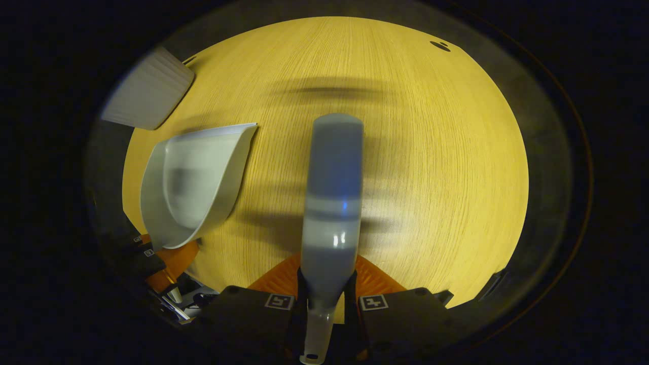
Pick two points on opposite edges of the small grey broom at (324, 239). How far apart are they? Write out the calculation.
Real size: about 3.7 cm
Edge pixels: (301, 237), (358, 242)
Apparent size = sqrt((358 - 301)^2 + (242 - 237)^2) = 57 px
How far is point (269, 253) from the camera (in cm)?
15.9
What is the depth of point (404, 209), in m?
0.14
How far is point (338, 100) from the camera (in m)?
0.15
